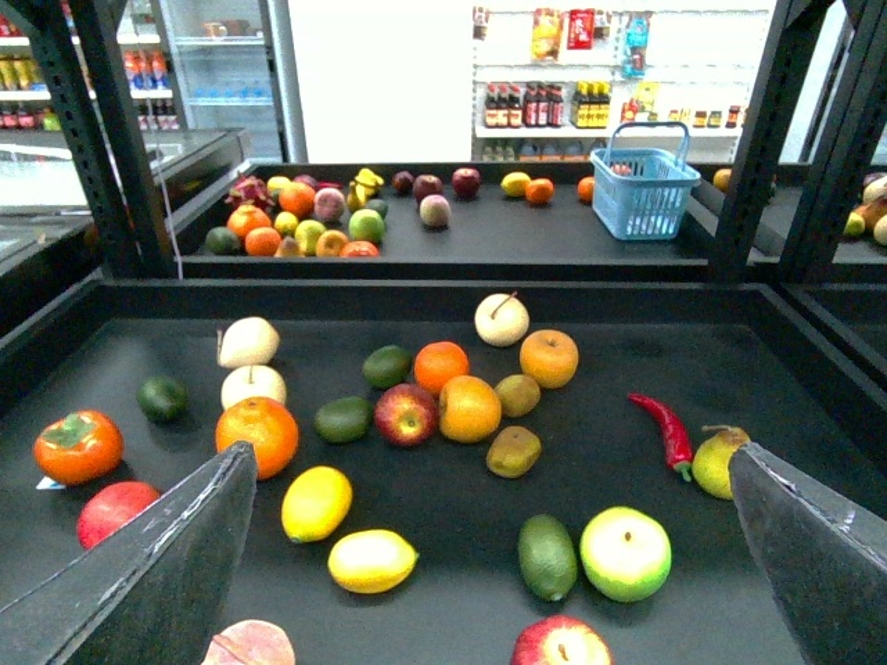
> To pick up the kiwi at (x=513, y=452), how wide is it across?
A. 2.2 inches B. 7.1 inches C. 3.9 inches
A
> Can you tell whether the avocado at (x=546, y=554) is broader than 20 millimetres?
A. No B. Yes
B
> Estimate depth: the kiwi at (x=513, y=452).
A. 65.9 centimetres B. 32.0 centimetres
A
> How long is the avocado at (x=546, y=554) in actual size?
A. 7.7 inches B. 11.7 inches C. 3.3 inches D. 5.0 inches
C
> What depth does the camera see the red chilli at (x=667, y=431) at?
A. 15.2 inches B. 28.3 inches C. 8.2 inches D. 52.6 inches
B
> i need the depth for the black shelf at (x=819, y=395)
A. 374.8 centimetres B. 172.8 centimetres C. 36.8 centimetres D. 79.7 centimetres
D
